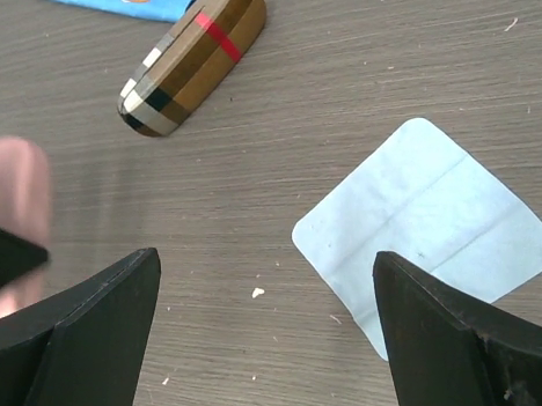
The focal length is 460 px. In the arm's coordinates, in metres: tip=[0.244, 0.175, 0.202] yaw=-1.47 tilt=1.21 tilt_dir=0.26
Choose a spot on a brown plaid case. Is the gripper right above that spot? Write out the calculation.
Brown plaid case: at (206, 42)
Where the gripper would land: (379, 305)
Error right in the picture ≈ -0.113 m
Error up in the picture ≈ 0.210 m
Picture right, in the arm's axes = (cos(yaw), sin(yaw)) = (cos(-1.47), sin(-1.47)) = (0.101, -0.995)
Picture up, in the arm's axes = (-sin(yaw), cos(yaw)) = (0.995, 0.101)
Move = error right × picture right + error up × picture up = -0.113 × (0.101, -0.995) + 0.210 × (0.995, 0.101) = (0.198, 0.134) m
Goal = tip + move = (0.244, 0.175) + (0.198, 0.134) = (0.442, 0.309) m
Length of the move = √(0.198² + 0.134²) = 0.239 m
Lined up (within 0.02 m)? 0.239 ≥ 0.02, so no
